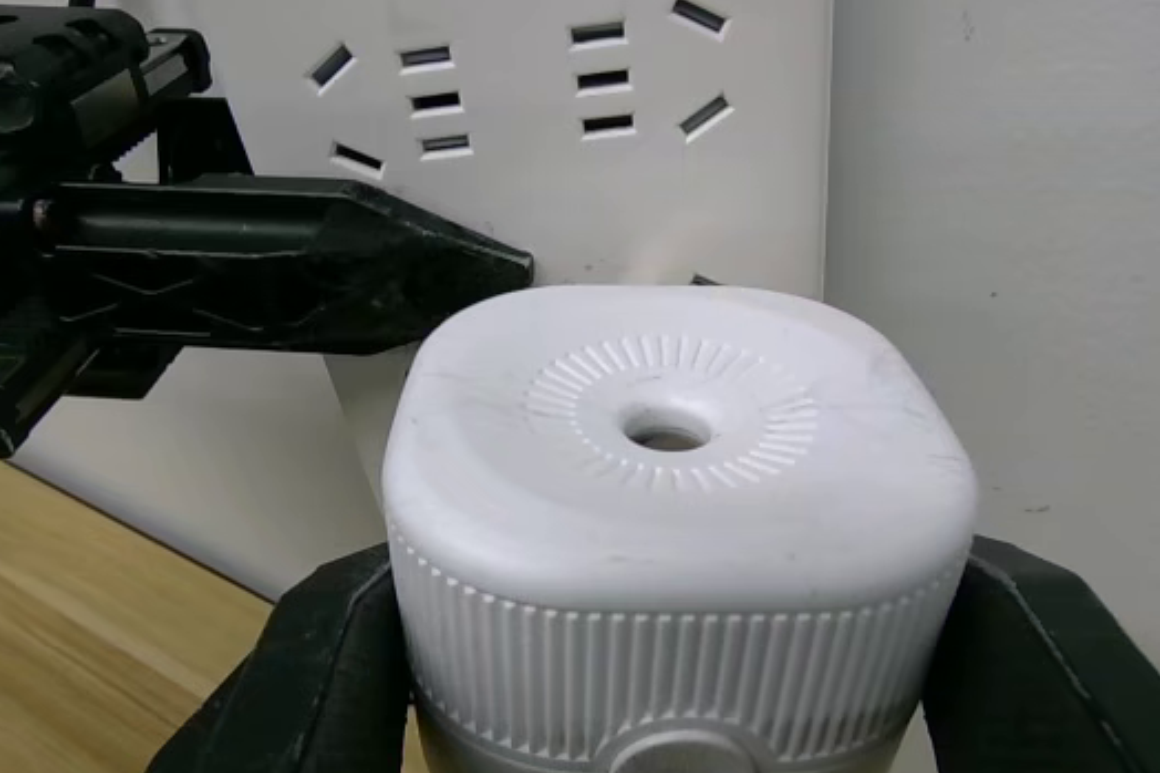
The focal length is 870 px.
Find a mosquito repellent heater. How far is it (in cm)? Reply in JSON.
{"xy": [678, 539], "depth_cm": 7.0}
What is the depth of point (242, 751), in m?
0.063
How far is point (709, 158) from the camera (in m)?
0.137
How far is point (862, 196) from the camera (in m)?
0.160
